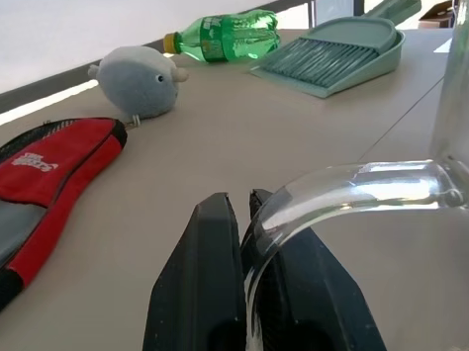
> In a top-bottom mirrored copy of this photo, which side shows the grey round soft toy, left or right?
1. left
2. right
1
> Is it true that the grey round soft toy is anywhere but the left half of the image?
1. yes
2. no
2
